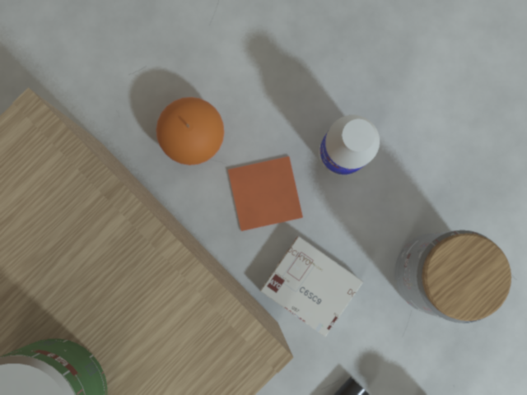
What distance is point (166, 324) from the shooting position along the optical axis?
610 mm

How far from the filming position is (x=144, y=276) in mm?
612

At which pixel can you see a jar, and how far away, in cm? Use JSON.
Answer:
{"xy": [454, 275], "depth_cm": 77.8}

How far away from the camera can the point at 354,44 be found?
939 millimetres

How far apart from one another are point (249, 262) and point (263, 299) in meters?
0.04

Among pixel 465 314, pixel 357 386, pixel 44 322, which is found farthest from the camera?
pixel 357 386

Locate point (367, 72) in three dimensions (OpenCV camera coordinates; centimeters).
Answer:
(11.2, -13.4, 93.8)

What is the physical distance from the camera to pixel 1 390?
497mm

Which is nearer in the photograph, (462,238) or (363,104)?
(462,238)

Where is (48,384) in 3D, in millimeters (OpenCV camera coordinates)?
(-122, 107, 498)

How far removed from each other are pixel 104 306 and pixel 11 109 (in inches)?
6.06

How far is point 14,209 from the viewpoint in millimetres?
613

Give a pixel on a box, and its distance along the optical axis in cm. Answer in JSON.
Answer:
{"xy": [311, 285], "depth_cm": 89.6}

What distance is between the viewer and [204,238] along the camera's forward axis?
36.34 inches

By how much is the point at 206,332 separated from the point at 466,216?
416mm

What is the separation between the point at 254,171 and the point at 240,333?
1.106 ft

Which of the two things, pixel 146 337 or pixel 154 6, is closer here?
pixel 146 337

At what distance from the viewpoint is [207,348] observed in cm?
61.0

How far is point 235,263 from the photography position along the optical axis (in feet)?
3.02
